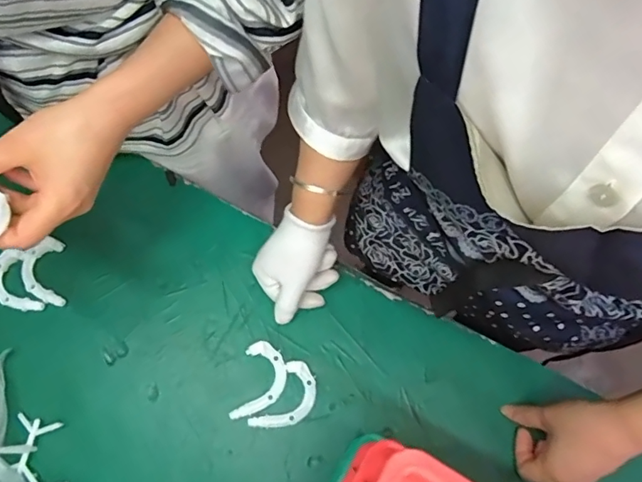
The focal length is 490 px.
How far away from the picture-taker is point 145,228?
0.59 metres

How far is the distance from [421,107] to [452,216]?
10.3 centimetres

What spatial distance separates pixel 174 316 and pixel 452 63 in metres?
0.42

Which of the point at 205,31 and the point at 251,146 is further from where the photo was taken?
the point at 251,146

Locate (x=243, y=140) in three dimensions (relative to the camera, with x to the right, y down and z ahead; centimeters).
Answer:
(-9.9, -12.7, 62.1)

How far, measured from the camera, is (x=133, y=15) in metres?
0.39

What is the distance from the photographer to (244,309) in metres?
0.56

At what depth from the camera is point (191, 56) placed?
1.221ft

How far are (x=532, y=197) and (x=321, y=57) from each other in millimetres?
197

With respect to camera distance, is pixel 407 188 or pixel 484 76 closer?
pixel 484 76

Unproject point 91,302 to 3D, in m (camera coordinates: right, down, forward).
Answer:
(-0.263, 0.070, 0.551)

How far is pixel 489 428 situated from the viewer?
0.54 meters

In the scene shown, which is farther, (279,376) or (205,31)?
(279,376)

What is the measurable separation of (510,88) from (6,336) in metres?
0.56

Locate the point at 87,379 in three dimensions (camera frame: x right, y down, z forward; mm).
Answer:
(-257, 152, 528)

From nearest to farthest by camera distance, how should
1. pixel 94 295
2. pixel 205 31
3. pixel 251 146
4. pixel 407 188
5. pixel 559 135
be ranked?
1. pixel 559 135
2. pixel 205 31
3. pixel 407 188
4. pixel 94 295
5. pixel 251 146

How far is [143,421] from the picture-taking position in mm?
522

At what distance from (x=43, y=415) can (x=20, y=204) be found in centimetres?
26.4

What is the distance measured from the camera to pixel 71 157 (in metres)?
0.34

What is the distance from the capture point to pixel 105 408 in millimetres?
522

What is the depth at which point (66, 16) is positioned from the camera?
372 millimetres

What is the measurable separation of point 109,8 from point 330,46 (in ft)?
0.59

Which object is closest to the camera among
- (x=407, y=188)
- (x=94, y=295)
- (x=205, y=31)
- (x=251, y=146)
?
(x=205, y=31)
